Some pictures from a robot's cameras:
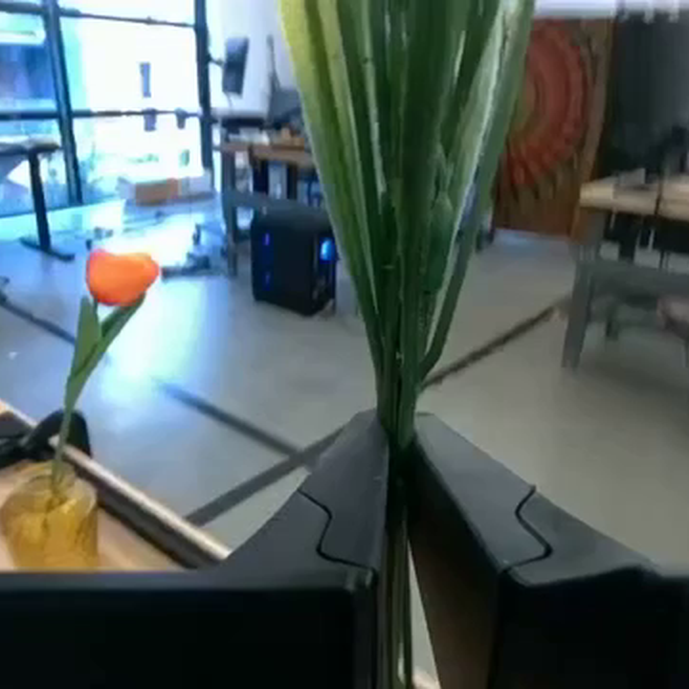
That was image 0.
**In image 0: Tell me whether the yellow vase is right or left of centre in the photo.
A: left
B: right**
A: left

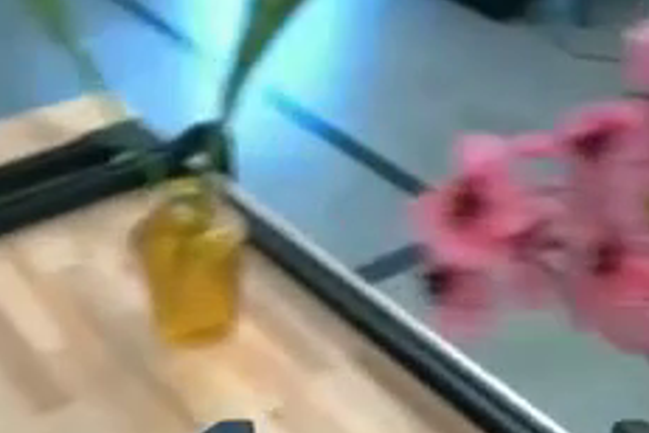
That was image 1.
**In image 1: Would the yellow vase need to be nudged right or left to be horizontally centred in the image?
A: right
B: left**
A: right

